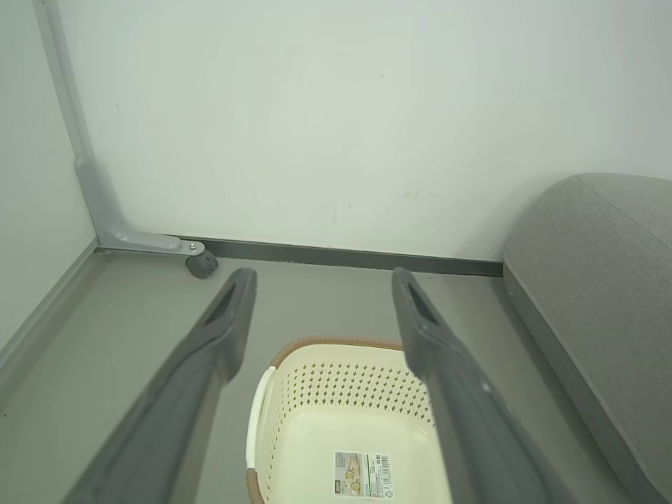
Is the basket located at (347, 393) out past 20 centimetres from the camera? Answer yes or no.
Yes
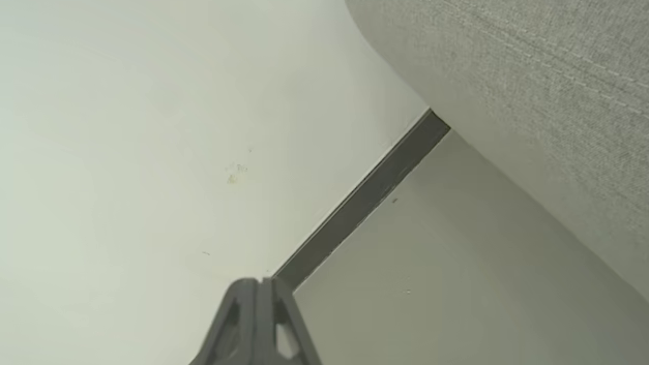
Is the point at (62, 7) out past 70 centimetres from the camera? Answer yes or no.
No
